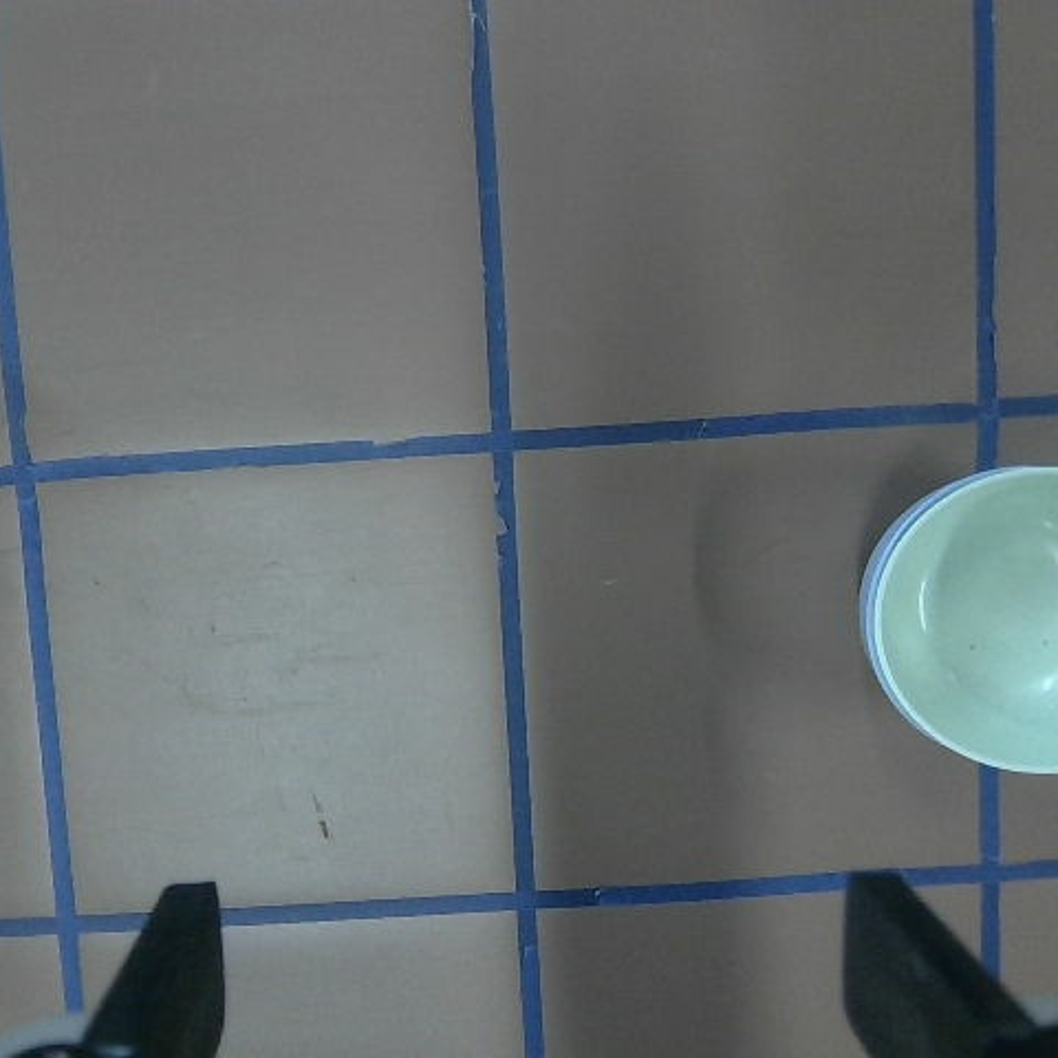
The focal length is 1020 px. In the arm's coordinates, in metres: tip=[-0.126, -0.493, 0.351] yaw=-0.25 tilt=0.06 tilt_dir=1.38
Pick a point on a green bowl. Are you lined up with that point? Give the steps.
Green bowl: at (1006, 585)
Where the gripper would land: (480, 611)
Gap right in the picture: about 0.263 m
Gap up in the picture: about 0.008 m
Picture right, in the arm's axes = (cos(yaw), sin(yaw)) = (cos(-0.25), sin(-0.25)) = (0.969, -0.247)
Picture up, in the arm's axes = (-sin(yaw), cos(yaw)) = (0.247, 0.969)
Move = gap right * picture right + gap up * picture up = 0.263 * (0.969, -0.247) + 0.008 * (0.247, 0.969) = (0.257, -0.057) m
Target = tip + move = (-0.126, -0.493) + (0.257, -0.057) = (0.131, -0.550) m
Length of the move = sqrt(0.257^2 + (-0.057)^2) = 0.263 m
Lined up (within 0.02 m)? 0.263 >= 0.02, so no
